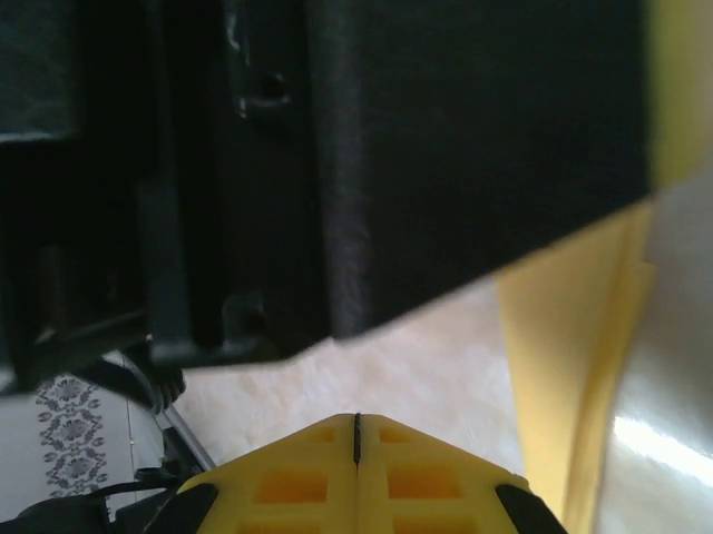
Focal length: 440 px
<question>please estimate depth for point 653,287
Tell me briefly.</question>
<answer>Approximately 98 mm.</answer>
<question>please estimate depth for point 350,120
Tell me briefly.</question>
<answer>Approximately 42 mm.</answer>
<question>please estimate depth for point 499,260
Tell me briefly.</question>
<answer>Approximately 43 mm.</answer>
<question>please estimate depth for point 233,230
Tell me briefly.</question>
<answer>Approximately 49 mm.</answer>
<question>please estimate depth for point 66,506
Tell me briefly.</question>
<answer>Approximately 311 mm.</answer>
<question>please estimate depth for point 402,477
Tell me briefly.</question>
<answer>Approximately 70 mm.</answer>
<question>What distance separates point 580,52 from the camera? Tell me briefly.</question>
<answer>I'd say 42 mm.</answer>
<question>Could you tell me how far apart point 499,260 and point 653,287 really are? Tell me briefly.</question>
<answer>About 76 mm, straight-line.</answer>
